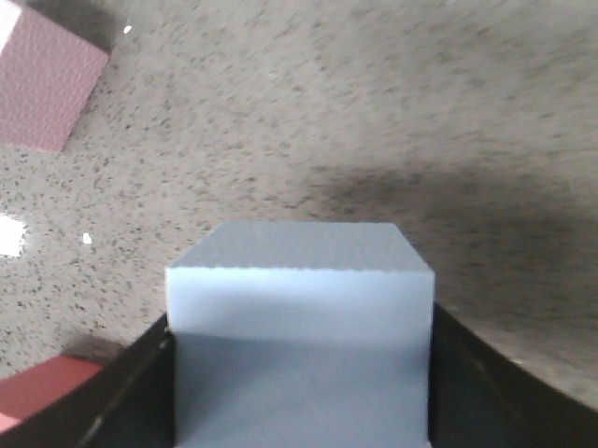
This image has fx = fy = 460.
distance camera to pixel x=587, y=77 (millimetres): 198
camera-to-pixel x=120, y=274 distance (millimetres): 241
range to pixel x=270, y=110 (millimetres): 223
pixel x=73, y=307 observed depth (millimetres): 246
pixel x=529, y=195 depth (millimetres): 202
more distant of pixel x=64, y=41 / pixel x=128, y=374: pixel x=64, y=41
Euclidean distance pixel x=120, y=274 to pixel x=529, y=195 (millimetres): 201
